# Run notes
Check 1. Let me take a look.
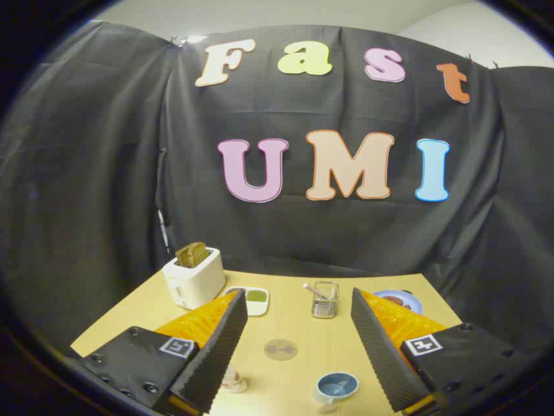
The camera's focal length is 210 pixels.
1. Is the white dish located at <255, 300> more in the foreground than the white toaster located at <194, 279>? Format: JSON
{"value": false}
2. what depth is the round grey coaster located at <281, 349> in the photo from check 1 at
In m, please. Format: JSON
{"value_m": 0.429}
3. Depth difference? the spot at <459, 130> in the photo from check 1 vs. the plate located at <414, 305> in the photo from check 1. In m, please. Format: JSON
{"value_m": 0.127}
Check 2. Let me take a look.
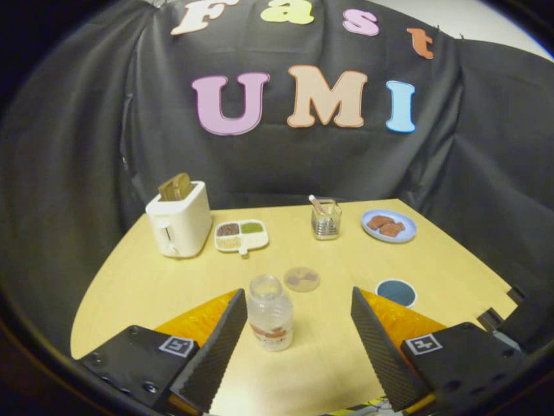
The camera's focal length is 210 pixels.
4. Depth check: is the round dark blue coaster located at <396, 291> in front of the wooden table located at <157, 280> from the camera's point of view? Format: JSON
{"value": true}
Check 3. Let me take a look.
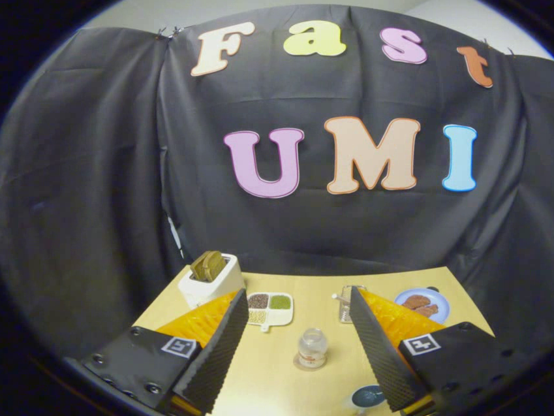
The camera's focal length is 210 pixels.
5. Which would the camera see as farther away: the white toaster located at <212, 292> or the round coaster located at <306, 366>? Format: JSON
{"value": "white toaster"}
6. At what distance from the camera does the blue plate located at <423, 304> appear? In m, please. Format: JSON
{"value_m": 0.475}
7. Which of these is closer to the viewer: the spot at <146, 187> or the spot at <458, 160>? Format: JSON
{"value": "spot at <458, 160>"}
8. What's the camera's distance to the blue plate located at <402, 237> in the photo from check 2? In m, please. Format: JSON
{"value_m": 0.564}
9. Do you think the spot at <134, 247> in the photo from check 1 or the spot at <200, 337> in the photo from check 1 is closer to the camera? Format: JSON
{"value": "spot at <200, 337> in the photo from check 1"}
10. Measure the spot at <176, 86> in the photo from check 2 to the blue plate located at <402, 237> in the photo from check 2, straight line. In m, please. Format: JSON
{"value_m": 1.029}
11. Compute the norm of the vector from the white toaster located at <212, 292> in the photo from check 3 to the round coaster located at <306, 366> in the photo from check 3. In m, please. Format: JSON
{"value_m": 0.311}
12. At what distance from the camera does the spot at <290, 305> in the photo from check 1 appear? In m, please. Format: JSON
{"value_m": 0.611}
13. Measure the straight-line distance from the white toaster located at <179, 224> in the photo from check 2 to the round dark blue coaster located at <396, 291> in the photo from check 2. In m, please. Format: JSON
{"value_m": 0.483}
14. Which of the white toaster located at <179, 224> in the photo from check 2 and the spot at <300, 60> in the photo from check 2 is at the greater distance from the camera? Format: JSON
{"value": "spot at <300, 60> in the photo from check 2"}
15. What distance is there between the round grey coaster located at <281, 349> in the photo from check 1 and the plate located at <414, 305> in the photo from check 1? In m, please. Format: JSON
{"value_m": 0.440}
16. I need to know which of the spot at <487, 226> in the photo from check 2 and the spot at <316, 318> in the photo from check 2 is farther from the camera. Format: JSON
{"value": "spot at <487, 226> in the photo from check 2"}
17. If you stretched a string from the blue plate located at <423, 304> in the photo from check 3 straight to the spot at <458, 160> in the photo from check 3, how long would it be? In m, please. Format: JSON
{"value_m": 0.624}
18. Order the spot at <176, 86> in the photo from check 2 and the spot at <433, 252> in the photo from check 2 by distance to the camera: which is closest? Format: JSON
{"value": "spot at <433, 252> in the photo from check 2"}
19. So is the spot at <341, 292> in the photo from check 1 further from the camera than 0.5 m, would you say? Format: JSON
{"value": true}
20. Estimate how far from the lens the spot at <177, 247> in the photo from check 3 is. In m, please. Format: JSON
{"value_m": 0.928}
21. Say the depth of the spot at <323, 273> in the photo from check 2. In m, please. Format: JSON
{"value_m": 0.474}
